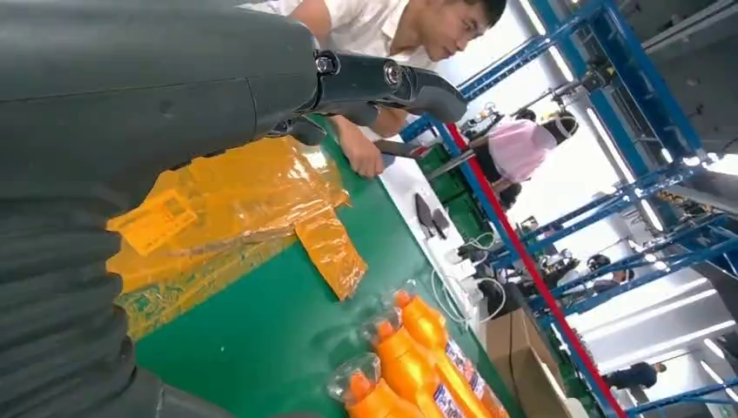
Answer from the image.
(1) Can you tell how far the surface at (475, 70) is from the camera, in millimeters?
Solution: The surface at (475, 70) is at a depth of 3713 mm.
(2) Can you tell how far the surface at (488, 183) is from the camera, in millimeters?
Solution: The surface at (488, 183) is at a depth of 1995 mm.
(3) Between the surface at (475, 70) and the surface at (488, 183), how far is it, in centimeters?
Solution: The 3D distance between the surface at (488, 183) and the surface at (475, 70) comes to 216.0 cm.
